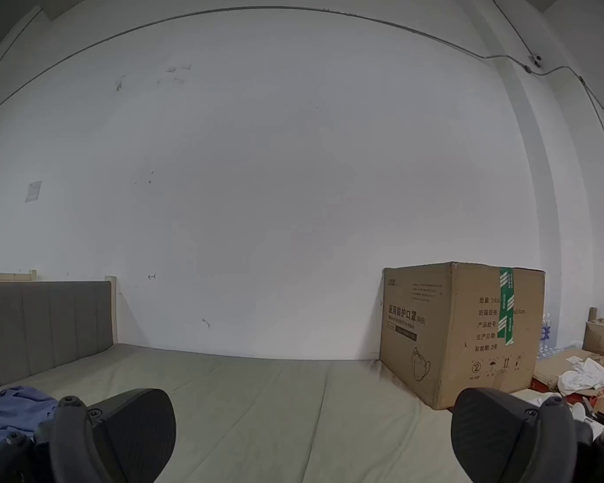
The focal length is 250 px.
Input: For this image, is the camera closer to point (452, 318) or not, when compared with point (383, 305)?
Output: yes
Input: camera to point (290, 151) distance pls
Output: 1.34 m
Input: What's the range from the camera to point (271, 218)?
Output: 1.28 m
